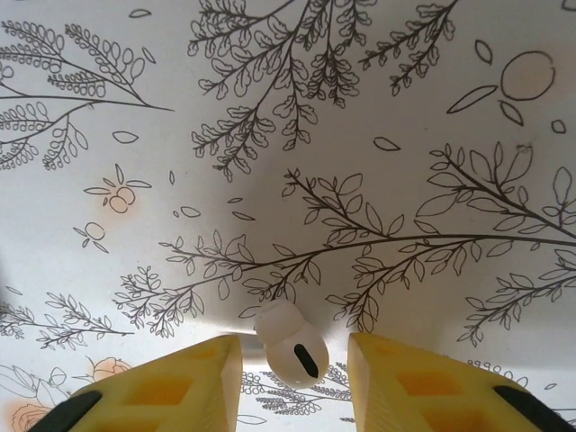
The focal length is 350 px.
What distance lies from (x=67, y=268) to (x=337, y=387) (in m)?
0.089

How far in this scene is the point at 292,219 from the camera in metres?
0.085

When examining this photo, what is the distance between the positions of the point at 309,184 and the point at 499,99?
0.136 feet

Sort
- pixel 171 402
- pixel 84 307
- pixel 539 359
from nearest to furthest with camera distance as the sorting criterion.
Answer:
1. pixel 171 402
2. pixel 539 359
3. pixel 84 307

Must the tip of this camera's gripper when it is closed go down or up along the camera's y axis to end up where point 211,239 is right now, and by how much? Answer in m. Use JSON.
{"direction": "up", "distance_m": 0.029}

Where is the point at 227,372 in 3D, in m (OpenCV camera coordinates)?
(-0.014, 0.034, 0.076)

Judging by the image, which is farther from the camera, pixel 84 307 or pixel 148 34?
pixel 84 307

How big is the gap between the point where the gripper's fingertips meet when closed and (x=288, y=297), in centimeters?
1.4

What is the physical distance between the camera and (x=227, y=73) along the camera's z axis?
0.244 ft

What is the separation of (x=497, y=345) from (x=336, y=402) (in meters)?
0.049

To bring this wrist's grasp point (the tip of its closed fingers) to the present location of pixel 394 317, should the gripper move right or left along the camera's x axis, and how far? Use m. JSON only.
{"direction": "right", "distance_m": 0.026}

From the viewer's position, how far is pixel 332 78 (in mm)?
71

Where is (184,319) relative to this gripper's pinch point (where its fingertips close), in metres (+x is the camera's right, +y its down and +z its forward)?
(-0.033, -0.005, 0.012)

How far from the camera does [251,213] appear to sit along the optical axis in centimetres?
8.7

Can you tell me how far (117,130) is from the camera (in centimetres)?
8.4

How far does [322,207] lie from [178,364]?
0.152 feet

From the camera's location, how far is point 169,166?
0.086 m

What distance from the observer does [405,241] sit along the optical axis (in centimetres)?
8.2

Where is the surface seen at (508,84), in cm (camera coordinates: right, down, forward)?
(4.1, -2.5, 6.6)

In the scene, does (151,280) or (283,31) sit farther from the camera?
(151,280)

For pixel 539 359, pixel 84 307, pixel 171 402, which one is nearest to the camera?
pixel 171 402

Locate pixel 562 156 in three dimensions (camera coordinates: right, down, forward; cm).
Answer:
(5.4, -1.2, 6.9)

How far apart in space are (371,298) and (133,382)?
0.187 ft

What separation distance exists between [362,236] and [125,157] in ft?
0.201

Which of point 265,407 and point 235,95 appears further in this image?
point 265,407

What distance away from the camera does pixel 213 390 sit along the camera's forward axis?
0.211 ft

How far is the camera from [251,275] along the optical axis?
94 mm
